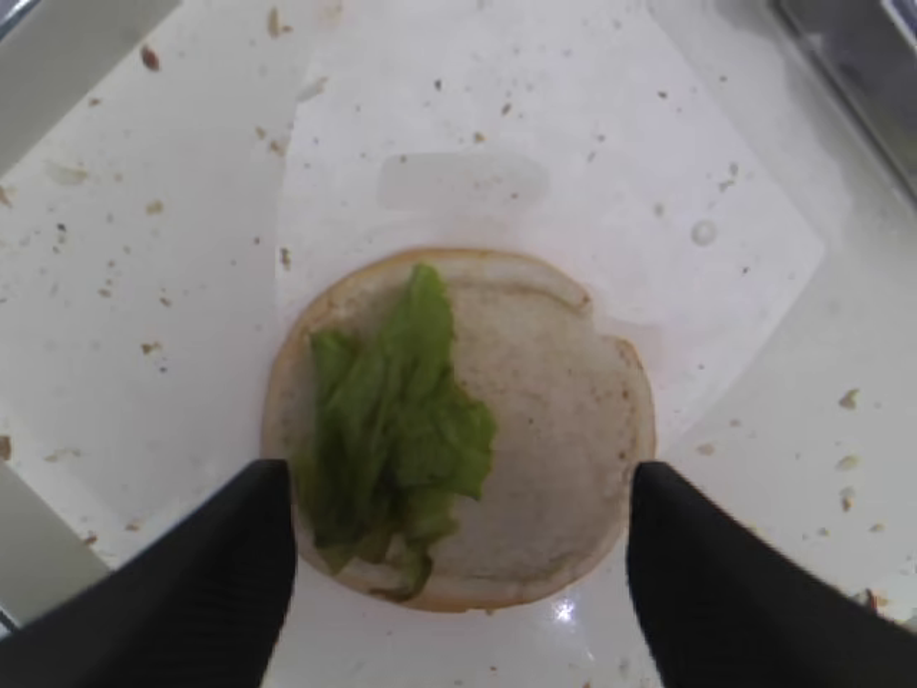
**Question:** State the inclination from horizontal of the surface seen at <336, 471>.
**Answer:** 23 degrees

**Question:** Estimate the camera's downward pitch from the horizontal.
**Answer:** 77 degrees

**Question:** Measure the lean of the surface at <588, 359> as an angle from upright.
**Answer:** 77 degrees

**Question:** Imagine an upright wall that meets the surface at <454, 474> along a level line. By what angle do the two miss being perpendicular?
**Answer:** 17 degrees

